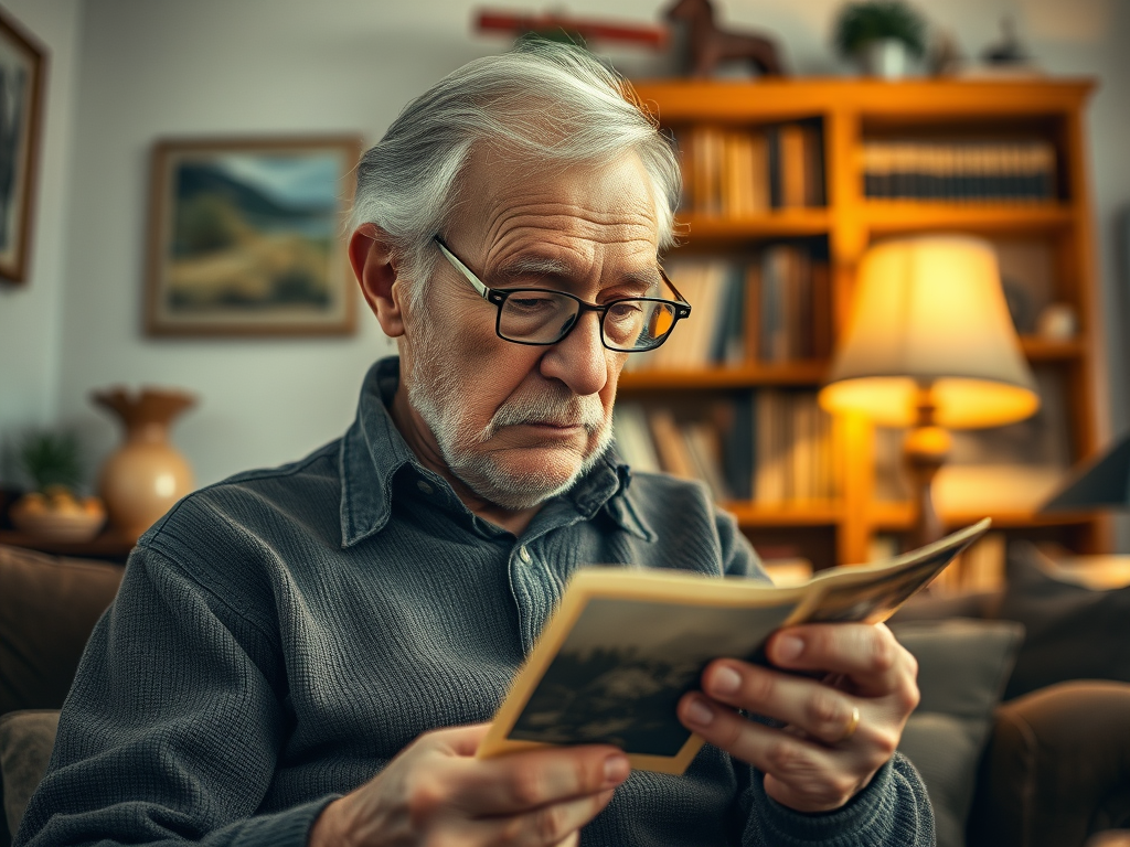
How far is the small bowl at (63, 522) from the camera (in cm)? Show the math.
Opposite edges: (10, 515), (103, 524)
True size ≈ 23.2 cm
Apparent size = √((103 − 10)² + (524 − 515)²) = 93 px
Focal length ≈ 1040 px
Distance = focal length × true size / apparent size = 1040 × 23.2 / 93 = 259.4 cm
